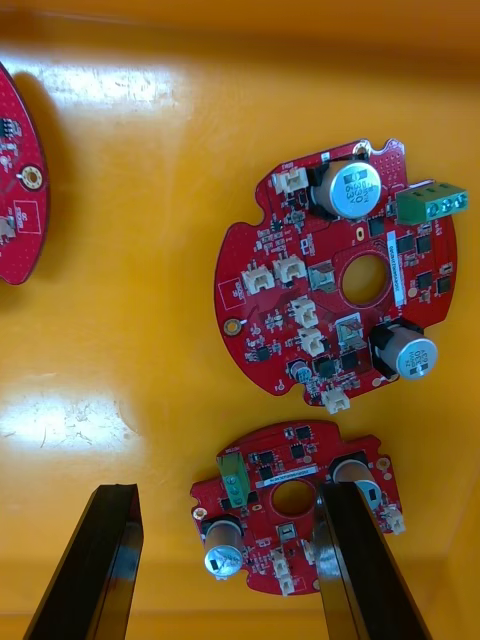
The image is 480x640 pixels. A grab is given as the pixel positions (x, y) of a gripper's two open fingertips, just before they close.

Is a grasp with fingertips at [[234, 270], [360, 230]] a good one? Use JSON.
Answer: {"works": false, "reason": "blocked"}

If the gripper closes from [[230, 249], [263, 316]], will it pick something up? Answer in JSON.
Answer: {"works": true}

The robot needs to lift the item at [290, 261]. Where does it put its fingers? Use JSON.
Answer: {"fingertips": [[199, 291], [340, 253]]}

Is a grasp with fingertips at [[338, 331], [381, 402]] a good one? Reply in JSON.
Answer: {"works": false, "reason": "slips"}

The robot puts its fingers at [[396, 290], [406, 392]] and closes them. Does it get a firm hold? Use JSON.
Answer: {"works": true}

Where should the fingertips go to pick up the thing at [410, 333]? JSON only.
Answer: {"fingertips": [[359, 394], [432, 297]]}

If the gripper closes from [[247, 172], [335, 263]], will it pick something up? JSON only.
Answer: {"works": false, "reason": "slips"}

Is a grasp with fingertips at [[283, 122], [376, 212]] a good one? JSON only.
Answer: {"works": true}

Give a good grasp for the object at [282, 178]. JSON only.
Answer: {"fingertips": [[273, 242], [376, 133]]}

